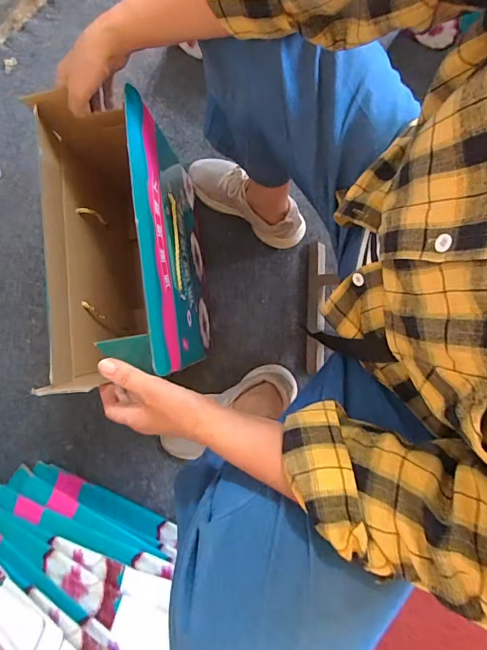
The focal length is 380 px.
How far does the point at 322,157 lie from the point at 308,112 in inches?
2.20

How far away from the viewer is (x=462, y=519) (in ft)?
0.943

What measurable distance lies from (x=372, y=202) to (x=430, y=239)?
0.118 meters

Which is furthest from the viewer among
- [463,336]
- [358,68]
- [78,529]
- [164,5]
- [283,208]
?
[283,208]

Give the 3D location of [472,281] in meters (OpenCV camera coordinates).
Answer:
(0.135, -0.030, 0.244)

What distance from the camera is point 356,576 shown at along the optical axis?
1.117 ft

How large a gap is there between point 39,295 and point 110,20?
22.11 inches

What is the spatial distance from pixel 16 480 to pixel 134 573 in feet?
0.832

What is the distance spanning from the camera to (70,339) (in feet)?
1.773

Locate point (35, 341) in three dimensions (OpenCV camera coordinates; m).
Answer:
(-0.416, 0.025, 0.740)

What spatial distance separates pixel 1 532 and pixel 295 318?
0.575 m

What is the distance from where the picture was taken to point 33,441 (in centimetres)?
72.6

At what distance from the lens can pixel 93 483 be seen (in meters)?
0.739

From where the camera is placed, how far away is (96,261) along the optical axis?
0.584 m

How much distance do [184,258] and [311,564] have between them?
385mm

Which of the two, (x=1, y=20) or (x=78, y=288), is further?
(x=1, y=20)

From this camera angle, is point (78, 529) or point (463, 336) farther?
point (78, 529)

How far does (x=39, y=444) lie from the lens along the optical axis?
0.727 meters

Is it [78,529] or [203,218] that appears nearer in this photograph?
[78,529]

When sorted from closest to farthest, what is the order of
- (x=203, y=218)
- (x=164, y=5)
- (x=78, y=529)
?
(x=164, y=5), (x=78, y=529), (x=203, y=218)

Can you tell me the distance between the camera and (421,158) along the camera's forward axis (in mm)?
274

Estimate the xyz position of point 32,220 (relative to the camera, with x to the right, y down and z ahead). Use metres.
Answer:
(-0.444, -0.221, 0.736)

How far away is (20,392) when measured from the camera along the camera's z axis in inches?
29.17
